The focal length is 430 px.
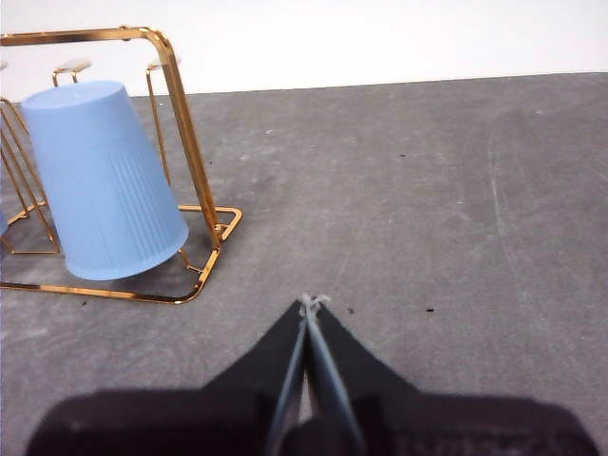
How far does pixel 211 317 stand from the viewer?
0.294 m

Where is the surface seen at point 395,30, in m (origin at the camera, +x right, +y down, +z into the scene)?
(0.131, -0.304, 0.669)

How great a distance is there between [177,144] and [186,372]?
36.9cm

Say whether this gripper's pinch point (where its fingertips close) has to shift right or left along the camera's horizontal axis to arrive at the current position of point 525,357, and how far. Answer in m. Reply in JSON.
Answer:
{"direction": "right", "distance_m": 0.123}

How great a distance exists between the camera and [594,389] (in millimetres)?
230

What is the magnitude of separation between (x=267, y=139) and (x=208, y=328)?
32.2 centimetres

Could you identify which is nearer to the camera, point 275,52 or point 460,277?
point 460,277

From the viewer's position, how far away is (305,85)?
2.381 ft

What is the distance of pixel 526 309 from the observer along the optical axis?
0.279 metres

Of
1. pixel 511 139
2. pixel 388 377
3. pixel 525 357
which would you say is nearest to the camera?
pixel 388 377

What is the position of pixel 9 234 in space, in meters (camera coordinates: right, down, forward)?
(-0.284, 0.007, 0.404)

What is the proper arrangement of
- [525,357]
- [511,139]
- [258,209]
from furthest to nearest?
[511,139] > [258,209] > [525,357]

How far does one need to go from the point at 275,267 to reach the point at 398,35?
500 millimetres

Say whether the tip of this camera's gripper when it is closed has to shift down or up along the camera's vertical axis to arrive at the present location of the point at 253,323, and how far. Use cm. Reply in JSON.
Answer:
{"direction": "down", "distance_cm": 3.5}

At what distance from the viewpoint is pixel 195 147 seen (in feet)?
1.018

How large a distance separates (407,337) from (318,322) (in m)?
0.173

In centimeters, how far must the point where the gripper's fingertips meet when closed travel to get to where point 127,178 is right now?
18.0

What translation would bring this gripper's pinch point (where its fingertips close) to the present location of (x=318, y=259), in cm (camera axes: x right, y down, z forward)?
(0.5, -0.3, 21.5)

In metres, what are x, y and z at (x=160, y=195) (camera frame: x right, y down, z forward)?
(-0.097, -0.020, 0.275)

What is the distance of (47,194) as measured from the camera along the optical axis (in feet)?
0.848

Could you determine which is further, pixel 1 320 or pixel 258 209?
pixel 258 209

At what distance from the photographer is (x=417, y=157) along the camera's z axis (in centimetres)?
47.4

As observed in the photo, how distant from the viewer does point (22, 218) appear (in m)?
0.427

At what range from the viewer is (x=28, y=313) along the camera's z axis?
311mm

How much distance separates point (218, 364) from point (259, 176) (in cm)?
24.7

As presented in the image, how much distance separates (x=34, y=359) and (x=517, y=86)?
67.5 cm

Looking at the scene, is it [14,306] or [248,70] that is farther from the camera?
[248,70]
